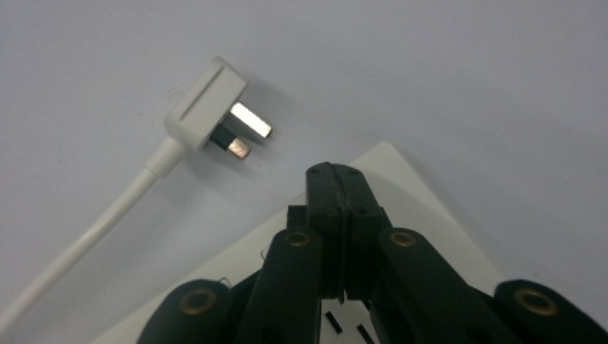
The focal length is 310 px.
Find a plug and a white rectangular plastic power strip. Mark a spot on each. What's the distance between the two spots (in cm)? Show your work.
Plug: pixel (192, 122), depth ≈ 11.7 cm
White rectangular plastic power strip: pixel (416, 211), depth ≈ 10.8 cm
Difference across the image ≈ 8.7 cm
Depth difference = 11.7 - 10.8 = 0.9 cm
Straight-line distance = √(difference across the image² + depth difference²) = √(8.7² + 0.9²) = 8.7 cm
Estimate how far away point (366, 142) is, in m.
0.143
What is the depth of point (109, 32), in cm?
17.6
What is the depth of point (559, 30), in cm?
14.8
